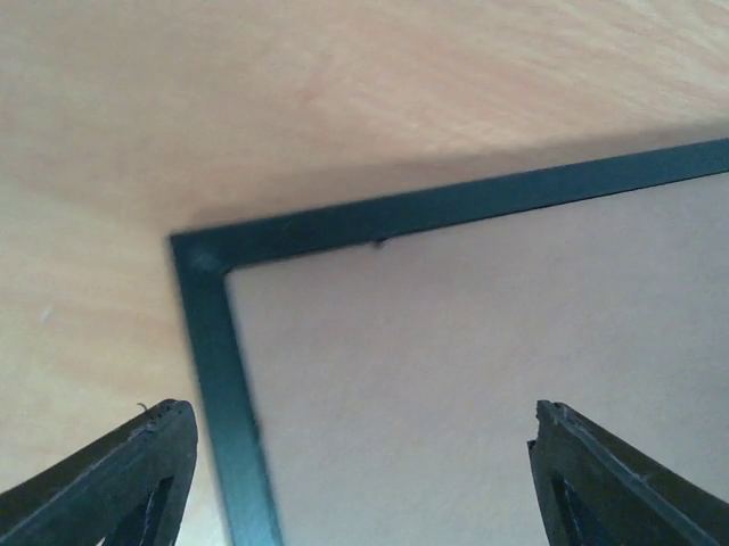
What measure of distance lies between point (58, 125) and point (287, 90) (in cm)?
10.5

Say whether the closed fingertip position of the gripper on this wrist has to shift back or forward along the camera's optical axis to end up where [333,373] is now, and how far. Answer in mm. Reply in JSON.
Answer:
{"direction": "forward", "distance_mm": 113}

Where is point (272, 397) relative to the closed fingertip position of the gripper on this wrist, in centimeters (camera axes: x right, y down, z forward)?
(-4.1, 2.4, 10.7)

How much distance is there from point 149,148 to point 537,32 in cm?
22.3

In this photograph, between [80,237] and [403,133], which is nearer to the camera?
[80,237]

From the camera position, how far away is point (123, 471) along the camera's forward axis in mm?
72

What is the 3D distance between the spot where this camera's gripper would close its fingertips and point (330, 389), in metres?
0.115

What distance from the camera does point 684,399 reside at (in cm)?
23.4

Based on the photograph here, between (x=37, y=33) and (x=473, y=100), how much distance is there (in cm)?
21.3

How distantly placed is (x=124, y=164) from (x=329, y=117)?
99mm

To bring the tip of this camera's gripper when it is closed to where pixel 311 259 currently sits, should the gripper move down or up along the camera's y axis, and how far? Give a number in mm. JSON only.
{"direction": "up", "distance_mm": 38}

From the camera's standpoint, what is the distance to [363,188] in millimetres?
226

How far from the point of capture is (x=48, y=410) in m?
0.187

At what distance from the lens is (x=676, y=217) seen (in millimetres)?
248

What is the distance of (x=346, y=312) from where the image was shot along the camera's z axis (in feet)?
0.699

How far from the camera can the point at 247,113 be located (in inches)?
8.55

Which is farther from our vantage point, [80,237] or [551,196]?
[551,196]

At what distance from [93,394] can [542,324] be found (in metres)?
0.212

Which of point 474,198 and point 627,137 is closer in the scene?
point 474,198

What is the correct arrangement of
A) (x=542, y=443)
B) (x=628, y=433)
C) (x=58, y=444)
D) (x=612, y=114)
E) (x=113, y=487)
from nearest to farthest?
(x=113, y=487) → (x=542, y=443) → (x=58, y=444) → (x=628, y=433) → (x=612, y=114)

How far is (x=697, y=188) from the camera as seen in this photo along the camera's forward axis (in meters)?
0.254

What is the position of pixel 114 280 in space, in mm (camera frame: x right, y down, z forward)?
(-110, 5, 197)

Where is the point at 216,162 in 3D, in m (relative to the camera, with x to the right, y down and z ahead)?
(-0.068, -0.051, 0.212)

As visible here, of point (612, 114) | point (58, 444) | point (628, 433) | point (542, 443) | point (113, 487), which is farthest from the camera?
point (612, 114)

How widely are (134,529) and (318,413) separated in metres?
0.129

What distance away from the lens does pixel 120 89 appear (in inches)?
8.08

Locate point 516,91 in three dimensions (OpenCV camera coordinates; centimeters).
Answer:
(8.8, -10.1, 25.0)
